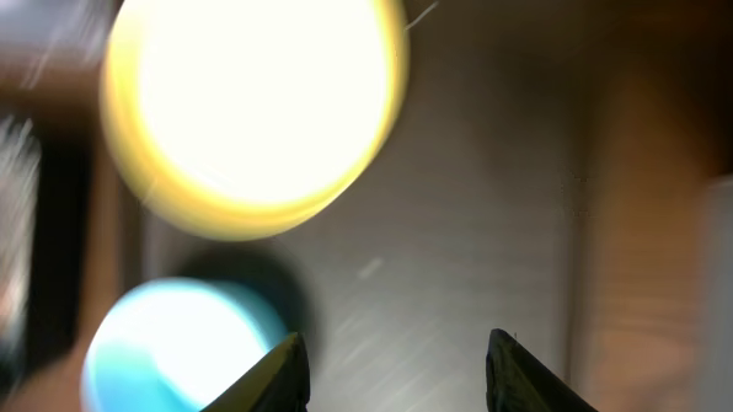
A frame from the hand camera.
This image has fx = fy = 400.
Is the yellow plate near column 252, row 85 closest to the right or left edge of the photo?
Left.
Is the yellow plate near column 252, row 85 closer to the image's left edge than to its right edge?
Yes.
